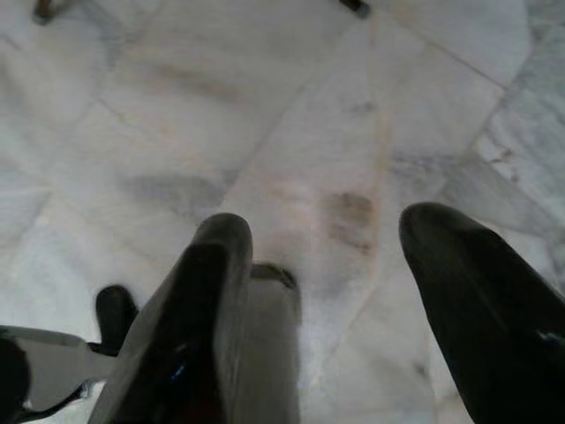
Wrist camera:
Point (521, 99) has a depth from the camera of 0.653 m.
Of point (11, 37) and point (221, 220), the one with the larger depth is point (11, 37).
The distance from the camera to point (139, 56) is 0.672 m.
A straight line from point (381, 233) to point (139, 56) would be 0.564 m long.
Straight-line distance, point (221, 220) to point (11, 37): 0.858 m.
From the lens, point (64, 161) is about 0.663 m away.
The real-world distance between point (241, 138) and point (521, 99) is approximately 0.522 m.
The distance from the camera to point (241, 138) is 0.655 m.
